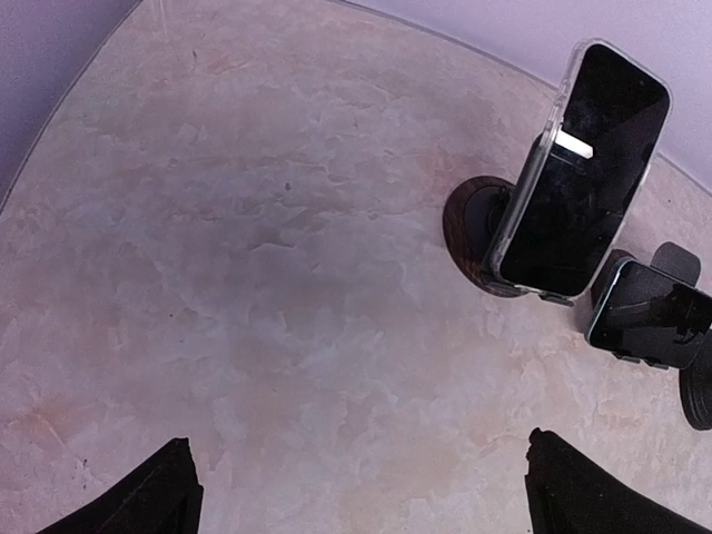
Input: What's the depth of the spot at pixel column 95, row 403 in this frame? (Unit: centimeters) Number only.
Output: 18.0
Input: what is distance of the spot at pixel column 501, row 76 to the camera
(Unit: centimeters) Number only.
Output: 33.9
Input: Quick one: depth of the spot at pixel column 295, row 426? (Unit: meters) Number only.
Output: 0.206
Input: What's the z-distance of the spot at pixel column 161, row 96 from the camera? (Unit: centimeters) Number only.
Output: 24.6
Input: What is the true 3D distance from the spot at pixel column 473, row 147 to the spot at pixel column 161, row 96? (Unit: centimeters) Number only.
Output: 24.5
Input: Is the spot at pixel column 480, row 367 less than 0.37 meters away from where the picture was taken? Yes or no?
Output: yes
